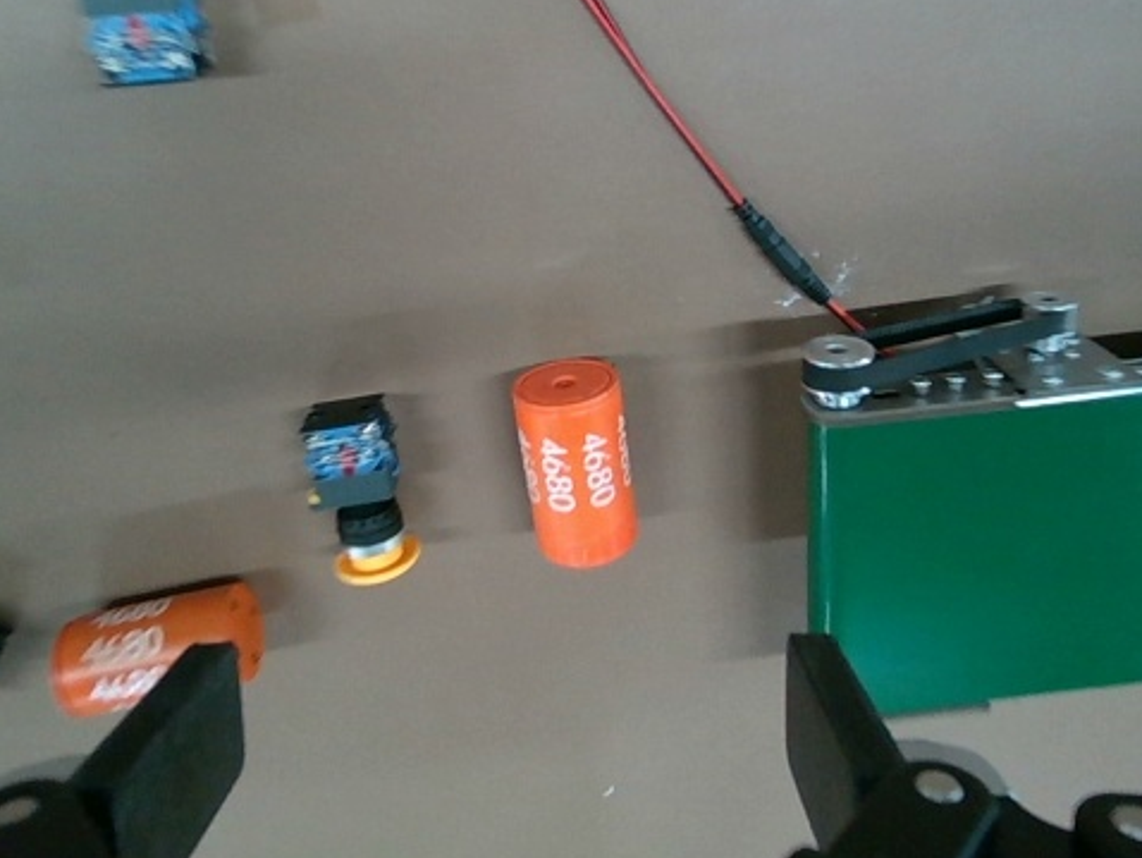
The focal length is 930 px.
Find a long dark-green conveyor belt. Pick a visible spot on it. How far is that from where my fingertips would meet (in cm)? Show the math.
Where the fingertips would meet: pixel (520, 657), depth ~ 16.4 cm
Long dark-green conveyor belt: pixel (1073, 538), depth ~ 38.3 cm
Forward = object depth - fingertip depth = 38.3 - 16.4 = 21.9 cm
Right of the fingertips ~ 21.7 cm
Down from the fingertips ~ 3.4 cm
Total distance = sqrt(forward**2 + right**2 + down**2) = sqrt(21.9**2 + 21.7**2 + 3.4**2) = 31.0 cm
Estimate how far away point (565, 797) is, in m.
0.508
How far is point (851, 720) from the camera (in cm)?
12.0
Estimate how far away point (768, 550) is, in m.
0.459
